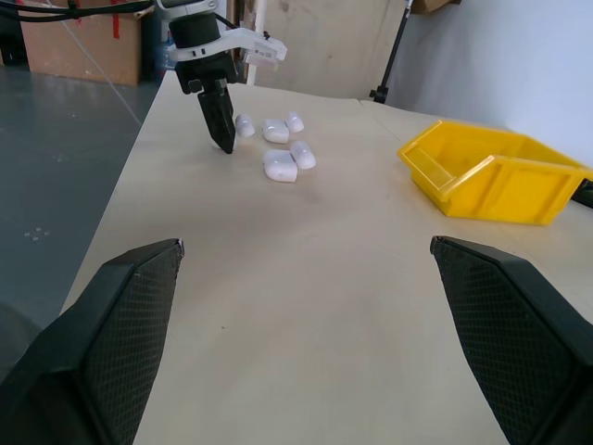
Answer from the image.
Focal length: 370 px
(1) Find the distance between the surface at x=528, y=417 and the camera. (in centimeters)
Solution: 6.4 cm.
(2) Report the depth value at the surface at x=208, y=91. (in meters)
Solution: 0.377 m.
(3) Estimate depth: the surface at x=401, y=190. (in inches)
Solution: 17.5 in.
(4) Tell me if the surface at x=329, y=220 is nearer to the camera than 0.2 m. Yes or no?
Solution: No.
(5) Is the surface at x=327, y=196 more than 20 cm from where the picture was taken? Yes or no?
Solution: Yes.
